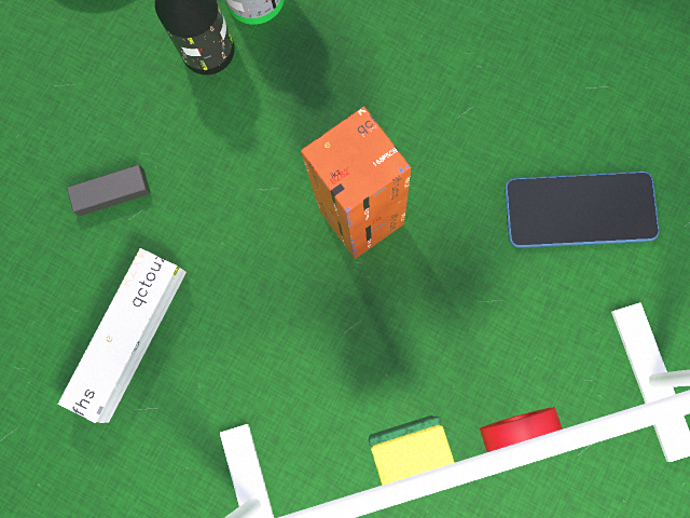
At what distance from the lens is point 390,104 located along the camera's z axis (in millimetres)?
891

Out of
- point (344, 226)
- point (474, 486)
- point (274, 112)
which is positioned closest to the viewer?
point (344, 226)

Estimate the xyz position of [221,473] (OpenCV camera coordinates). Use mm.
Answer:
(-129, 223, 826)

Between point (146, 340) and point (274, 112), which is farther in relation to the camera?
point (274, 112)

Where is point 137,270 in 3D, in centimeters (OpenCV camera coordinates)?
(-21.6, 1.2, 82.6)

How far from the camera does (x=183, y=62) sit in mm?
911

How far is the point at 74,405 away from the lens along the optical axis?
2.635 feet

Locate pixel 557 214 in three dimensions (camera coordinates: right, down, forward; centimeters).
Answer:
(22.9, -4.8, 85.1)

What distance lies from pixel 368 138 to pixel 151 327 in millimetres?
330

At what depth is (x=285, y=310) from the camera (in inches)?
33.62

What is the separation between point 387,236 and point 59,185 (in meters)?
0.373

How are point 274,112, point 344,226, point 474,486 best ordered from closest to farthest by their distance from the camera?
point 344,226
point 474,486
point 274,112

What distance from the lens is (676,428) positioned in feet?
2.631

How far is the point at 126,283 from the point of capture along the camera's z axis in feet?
2.703

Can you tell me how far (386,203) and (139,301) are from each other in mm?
286

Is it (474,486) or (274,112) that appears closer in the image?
(474,486)

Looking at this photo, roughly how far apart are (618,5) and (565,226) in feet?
0.878

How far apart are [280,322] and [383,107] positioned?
266 millimetres

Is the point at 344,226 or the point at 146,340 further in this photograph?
the point at 146,340

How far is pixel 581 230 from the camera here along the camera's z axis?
84.7cm

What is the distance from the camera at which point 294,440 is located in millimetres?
828

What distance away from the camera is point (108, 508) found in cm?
82.4

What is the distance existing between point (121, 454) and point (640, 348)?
1.813 ft
